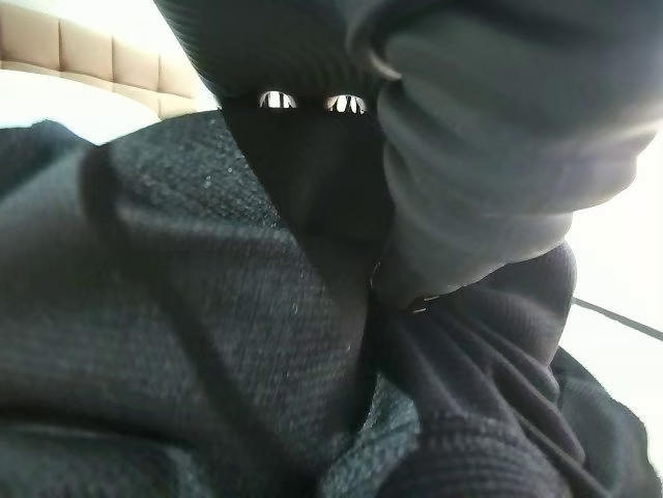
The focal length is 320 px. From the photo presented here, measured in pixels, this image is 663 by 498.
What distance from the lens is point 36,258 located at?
2.83 inches

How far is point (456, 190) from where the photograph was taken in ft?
0.222

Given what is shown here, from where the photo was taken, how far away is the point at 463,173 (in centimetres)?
6.4

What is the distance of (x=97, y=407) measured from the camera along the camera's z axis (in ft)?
0.226

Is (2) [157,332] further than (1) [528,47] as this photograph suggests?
Yes

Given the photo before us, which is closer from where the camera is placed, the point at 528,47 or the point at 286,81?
the point at 528,47

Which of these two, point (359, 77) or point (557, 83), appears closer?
point (557, 83)

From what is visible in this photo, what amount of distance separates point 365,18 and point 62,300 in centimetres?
8.3

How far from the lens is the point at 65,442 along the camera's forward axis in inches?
2.63

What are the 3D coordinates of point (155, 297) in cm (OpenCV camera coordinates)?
(-4.3, 0.7, 7.6)

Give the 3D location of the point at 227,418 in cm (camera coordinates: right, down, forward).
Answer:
(-2.5, 3.4, 7.3)

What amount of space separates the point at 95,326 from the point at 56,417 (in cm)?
2.0

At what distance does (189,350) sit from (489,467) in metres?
0.071

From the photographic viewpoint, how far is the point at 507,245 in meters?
0.076

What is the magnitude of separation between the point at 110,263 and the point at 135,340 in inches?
0.75

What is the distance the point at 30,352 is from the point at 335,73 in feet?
0.294

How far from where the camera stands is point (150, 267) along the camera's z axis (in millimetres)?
76

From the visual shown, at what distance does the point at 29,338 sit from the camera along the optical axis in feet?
0.223

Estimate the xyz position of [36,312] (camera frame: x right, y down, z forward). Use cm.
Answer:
(-6.6, 1.0, 7.0)

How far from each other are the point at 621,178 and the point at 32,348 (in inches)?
4.80

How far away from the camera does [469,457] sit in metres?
0.071
